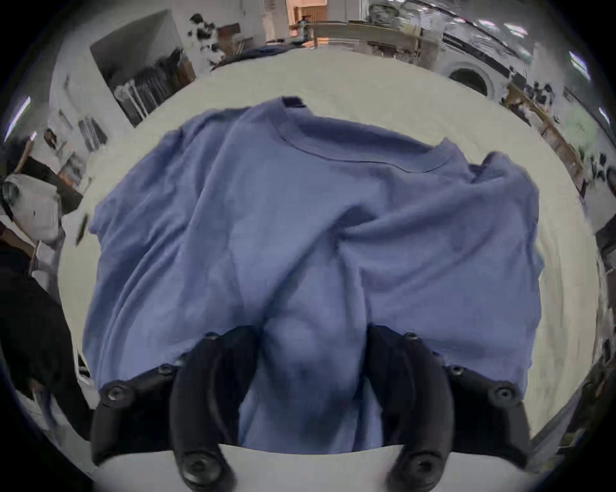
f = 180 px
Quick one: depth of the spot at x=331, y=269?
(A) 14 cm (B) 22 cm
A

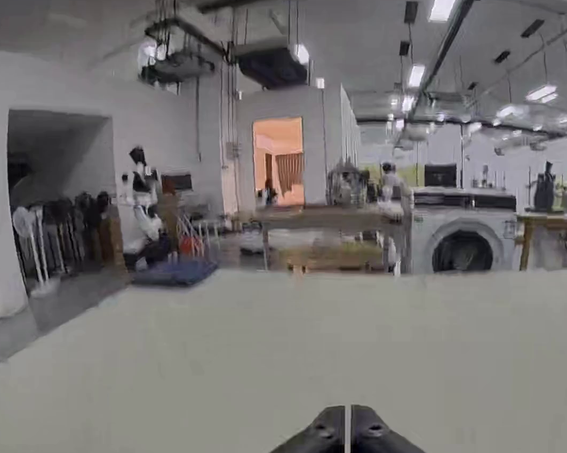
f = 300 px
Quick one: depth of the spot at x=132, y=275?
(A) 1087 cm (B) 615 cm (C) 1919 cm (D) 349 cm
D

